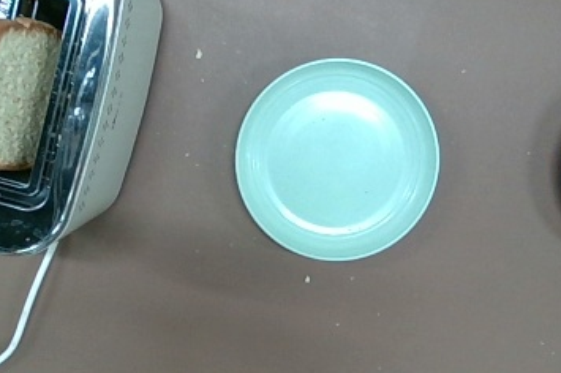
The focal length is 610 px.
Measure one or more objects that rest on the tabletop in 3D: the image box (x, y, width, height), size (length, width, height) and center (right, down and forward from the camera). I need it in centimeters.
- mint green plate: [235, 58, 204, 203]; [19.3, 19.3, 1.9]; [5.6, -2.6, 61.2] cm

